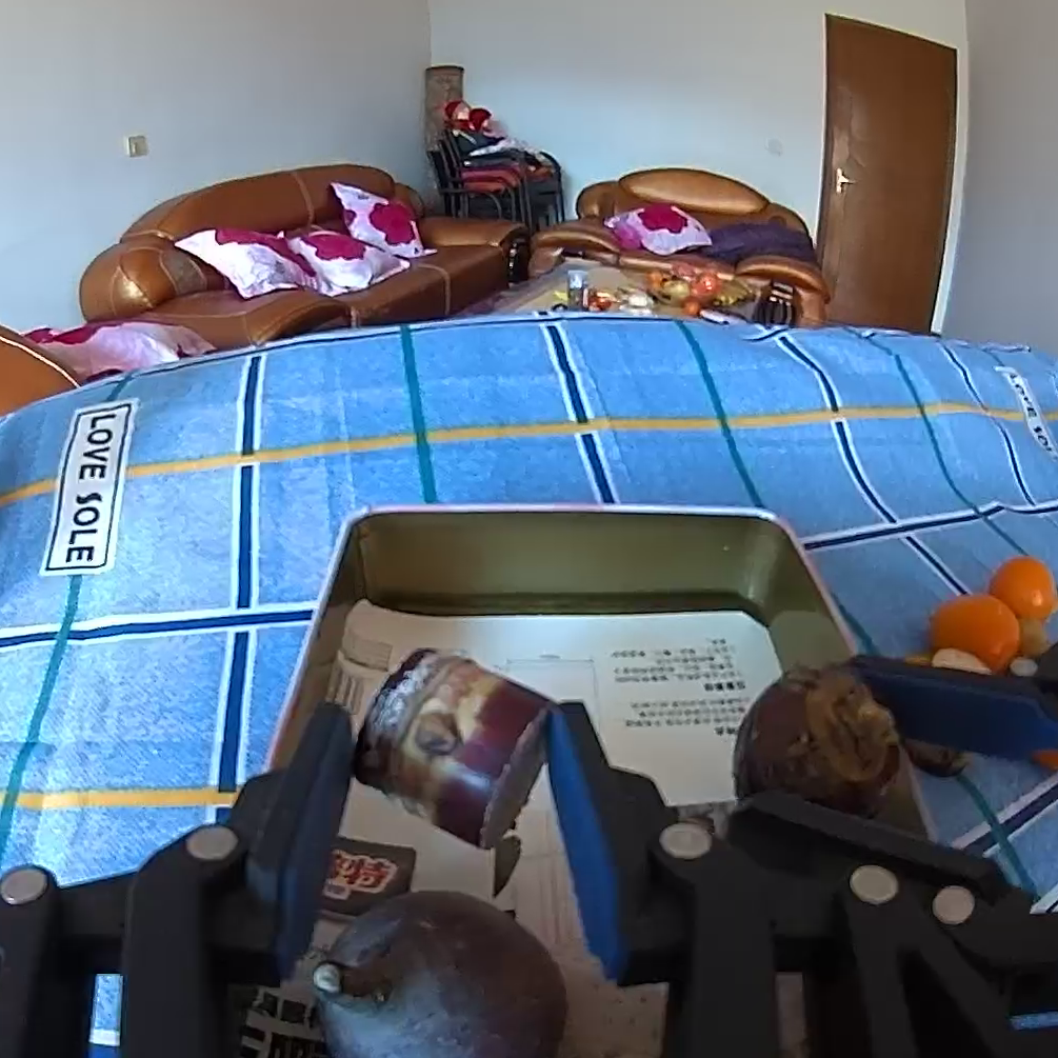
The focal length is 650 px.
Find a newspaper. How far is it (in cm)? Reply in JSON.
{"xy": [666, 682], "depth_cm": 20.4}
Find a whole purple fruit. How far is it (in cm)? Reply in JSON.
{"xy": [440, 1009], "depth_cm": 8.9}
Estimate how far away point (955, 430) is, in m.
0.31
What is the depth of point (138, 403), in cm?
28.8
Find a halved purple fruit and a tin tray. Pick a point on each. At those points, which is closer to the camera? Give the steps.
Halved purple fruit: at (451, 751), depth ≈ 11.0 cm
Tin tray: at (782, 577), depth ≈ 19.8 cm
Depths: 11.0 < 19.8
Answer: halved purple fruit
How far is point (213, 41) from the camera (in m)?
2.01
